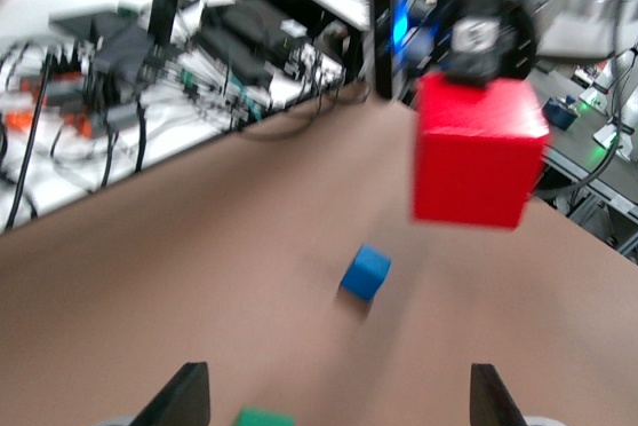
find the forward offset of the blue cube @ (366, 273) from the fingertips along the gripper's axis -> 44.4 cm.
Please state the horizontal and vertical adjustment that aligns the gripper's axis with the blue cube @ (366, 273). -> Right: 0.5 cm, down: 7.0 cm.
